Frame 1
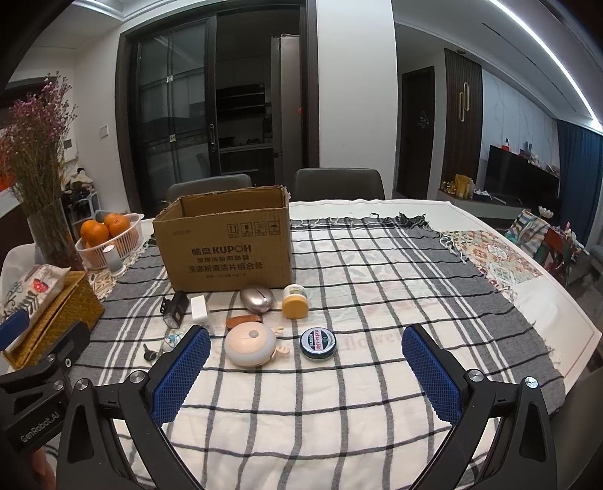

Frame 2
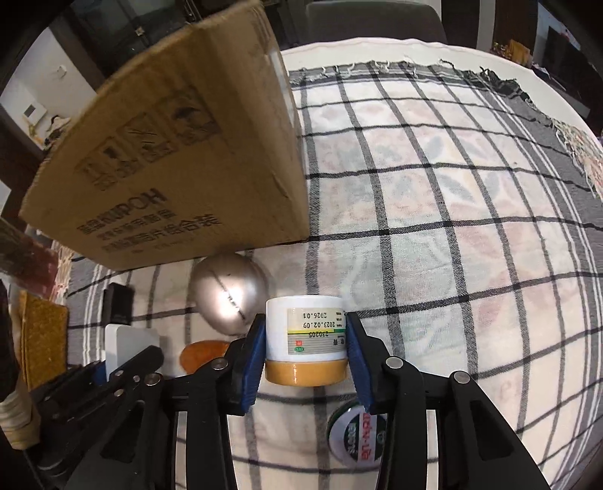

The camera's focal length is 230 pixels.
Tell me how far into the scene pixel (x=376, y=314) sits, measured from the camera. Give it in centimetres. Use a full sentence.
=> From where the picture was taken, pixel (x=376, y=314) is about 14.2 centimetres away.
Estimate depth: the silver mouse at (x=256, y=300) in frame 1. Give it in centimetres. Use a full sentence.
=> Seen from the camera, the silver mouse at (x=256, y=300) in frame 1 lies at a depth of 35.2 centimetres.
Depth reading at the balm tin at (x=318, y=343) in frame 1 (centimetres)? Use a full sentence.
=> By my estimate, the balm tin at (x=318, y=343) in frame 1 is 28.6 centimetres from the camera.
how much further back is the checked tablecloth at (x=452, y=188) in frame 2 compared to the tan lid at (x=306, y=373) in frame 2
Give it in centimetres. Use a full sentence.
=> The checked tablecloth at (x=452, y=188) in frame 2 is farther from the camera than the tan lid at (x=306, y=373) in frame 2 by 7.6 centimetres.
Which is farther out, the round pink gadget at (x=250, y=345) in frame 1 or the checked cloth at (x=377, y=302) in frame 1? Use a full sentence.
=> Seen from the camera, of the round pink gadget at (x=250, y=345) in frame 1 and the checked cloth at (x=377, y=302) in frame 1 the further one is the checked cloth.
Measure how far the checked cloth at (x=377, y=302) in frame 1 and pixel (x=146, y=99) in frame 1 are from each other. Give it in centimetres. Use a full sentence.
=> Measured point to point, the checked cloth at (x=377, y=302) in frame 1 and pixel (x=146, y=99) in frame 1 are 202.4 centimetres apart.
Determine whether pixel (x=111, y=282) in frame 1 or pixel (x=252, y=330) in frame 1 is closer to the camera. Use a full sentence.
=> When pixel (x=111, y=282) in frame 1 and pixel (x=252, y=330) in frame 1 are compared by distance to the camera, the closer is pixel (x=252, y=330) in frame 1.
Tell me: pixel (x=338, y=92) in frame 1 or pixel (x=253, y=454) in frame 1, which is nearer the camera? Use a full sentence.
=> Between pixel (x=338, y=92) in frame 1 and pixel (x=253, y=454) in frame 1, the one closer to the camera is pixel (x=253, y=454) in frame 1.
